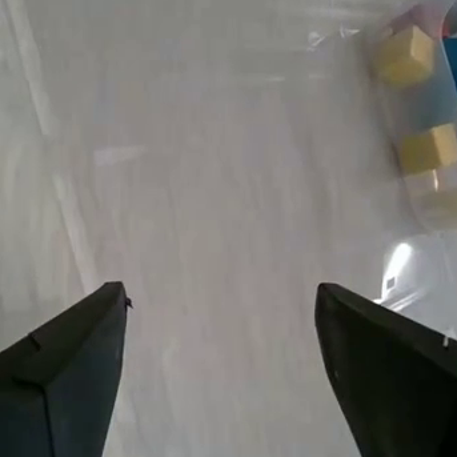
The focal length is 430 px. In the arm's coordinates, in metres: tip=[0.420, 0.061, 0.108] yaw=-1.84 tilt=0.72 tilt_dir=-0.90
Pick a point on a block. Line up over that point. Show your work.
Block: at (432, 151)
Spot straight below the gripper: (90, 313)
Offset right in the picture ≈ 0.254 m
Offset up in the picture ≈ 0.123 m
Picture right, in the arm's axes = (cos(yaw), sin(yaw)) = (cos(-1.84), sin(-1.84)) = (-0.266, -0.964)
Picture up, in the arm's axes = (-sin(yaw), cos(yaw)) = (0.964, -0.266)
Move = offset right * picture right + offset up * picture up = 0.254 * (-0.266, -0.964) + 0.123 * (0.964, -0.266) = (0.051, -0.278) m
Target = tip + move = (0.420, 0.061) + (0.051, -0.278) = (0.471, -0.217) m
Length of the move = sqrt(0.051^2 + (-0.278)^2) = 0.283 m
Lined up to begin with (within 0.02 m)? 0.283 >= 0.02, so no
